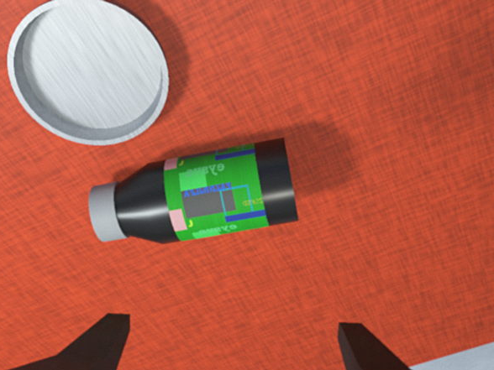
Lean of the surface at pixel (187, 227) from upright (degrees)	83
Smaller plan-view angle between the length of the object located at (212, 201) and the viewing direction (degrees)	83
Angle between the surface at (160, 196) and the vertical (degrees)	47
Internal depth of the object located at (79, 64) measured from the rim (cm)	1
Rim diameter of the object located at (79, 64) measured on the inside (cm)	7
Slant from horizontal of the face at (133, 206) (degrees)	42
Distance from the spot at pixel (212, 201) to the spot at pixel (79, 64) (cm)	9
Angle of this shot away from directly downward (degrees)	36
